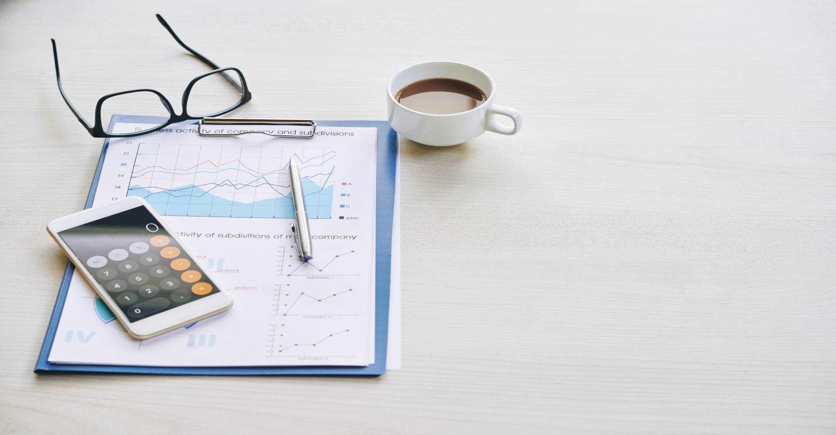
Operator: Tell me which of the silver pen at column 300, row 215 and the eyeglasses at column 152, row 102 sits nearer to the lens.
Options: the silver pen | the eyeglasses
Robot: the silver pen
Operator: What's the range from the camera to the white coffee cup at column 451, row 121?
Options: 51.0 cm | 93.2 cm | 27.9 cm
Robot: 51.0 cm
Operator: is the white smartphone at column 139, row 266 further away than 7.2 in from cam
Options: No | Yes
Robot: Yes
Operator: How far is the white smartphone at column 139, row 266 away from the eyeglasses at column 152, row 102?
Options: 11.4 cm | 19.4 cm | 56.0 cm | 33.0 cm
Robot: 19.4 cm
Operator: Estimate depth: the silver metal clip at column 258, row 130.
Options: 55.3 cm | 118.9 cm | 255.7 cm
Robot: 55.3 cm
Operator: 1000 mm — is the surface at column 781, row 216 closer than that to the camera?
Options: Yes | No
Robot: Yes
